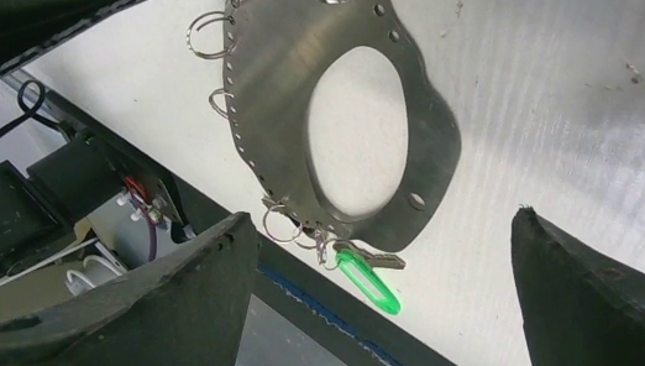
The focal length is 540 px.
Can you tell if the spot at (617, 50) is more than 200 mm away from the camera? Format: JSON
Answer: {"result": false}
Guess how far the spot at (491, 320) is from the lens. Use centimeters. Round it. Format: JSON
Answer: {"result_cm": 24}
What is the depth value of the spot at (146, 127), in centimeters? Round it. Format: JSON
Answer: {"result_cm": 41}
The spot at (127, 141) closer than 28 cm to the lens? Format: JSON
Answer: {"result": false}
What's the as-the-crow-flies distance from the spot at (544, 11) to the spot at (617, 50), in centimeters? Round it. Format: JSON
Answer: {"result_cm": 2}
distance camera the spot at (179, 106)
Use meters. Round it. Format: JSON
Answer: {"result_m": 0.34}
